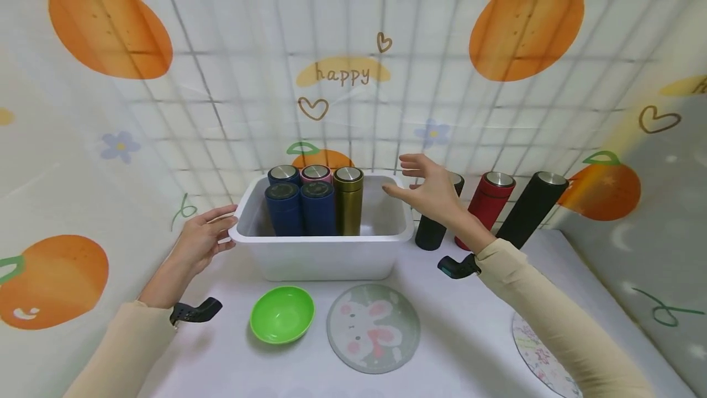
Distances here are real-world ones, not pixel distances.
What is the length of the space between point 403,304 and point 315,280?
190 mm

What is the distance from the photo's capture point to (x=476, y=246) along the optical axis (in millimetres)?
358

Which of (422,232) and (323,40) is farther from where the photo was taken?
(422,232)

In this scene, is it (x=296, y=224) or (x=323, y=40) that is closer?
(x=323, y=40)

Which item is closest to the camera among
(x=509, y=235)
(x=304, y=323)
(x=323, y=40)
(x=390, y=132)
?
(x=323, y=40)

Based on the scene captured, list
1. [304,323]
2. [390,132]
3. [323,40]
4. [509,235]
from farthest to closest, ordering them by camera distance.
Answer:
[509,235] → [390,132] → [304,323] → [323,40]

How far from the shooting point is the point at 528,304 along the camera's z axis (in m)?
0.326

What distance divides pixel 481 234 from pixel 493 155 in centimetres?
27.1

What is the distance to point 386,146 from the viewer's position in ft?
1.863

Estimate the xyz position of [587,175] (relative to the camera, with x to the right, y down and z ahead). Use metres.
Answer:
(0.518, -0.056, 0.591)

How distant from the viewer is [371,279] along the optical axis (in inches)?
22.78

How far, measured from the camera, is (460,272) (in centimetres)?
38.2

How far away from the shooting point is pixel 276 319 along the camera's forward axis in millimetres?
462

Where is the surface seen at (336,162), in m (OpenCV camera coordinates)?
(-0.041, -0.089, 0.590)

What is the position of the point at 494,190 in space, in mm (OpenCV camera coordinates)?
(285, -18, 543)

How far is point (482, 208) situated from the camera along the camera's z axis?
581 mm

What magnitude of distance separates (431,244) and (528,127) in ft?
1.148

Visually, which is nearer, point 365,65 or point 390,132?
point 365,65

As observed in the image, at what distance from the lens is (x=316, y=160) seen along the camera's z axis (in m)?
0.589

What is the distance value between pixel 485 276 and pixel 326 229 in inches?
12.71

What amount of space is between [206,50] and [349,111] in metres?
0.255

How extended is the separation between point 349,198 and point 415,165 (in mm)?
189

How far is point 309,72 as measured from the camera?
45.1 centimetres
